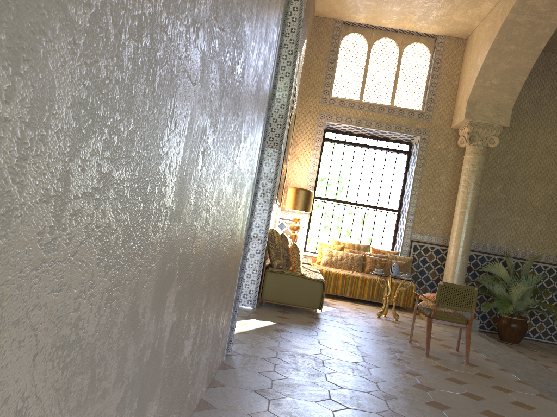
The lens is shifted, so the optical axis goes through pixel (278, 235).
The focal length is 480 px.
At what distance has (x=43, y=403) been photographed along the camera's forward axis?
50.1 inches

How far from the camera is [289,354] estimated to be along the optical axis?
20.6ft

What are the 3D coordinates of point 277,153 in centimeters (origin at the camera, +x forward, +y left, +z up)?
(925, 3, 158)

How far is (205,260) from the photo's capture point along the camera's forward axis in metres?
3.28

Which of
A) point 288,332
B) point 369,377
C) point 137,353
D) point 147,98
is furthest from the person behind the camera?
point 288,332

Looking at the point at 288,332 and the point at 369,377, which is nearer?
the point at 369,377

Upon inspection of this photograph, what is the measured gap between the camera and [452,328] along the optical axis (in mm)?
11125

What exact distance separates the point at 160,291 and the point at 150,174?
0.66 metres

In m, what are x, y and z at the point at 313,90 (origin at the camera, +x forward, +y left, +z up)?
(14.21, -1.03, 4.28)

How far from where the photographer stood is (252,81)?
406 cm

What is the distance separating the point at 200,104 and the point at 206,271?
1356mm

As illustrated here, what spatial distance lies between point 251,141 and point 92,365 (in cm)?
339

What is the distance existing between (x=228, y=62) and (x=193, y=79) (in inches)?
31.3

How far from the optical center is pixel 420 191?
14100 mm

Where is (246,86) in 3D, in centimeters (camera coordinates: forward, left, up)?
(376, 25, 116)

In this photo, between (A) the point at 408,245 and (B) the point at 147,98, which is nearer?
(B) the point at 147,98

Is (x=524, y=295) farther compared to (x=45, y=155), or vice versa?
(x=524, y=295)

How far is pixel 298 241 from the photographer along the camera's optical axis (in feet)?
46.7

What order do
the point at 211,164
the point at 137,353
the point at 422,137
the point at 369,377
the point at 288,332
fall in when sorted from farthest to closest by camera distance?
the point at 422,137, the point at 288,332, the point at 369,377, the point at 211,164, the point at 137,353

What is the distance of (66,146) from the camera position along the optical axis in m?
1.16

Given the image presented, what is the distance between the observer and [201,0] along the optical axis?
2114 mm

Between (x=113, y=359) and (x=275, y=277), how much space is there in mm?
7909

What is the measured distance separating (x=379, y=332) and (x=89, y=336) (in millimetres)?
8100
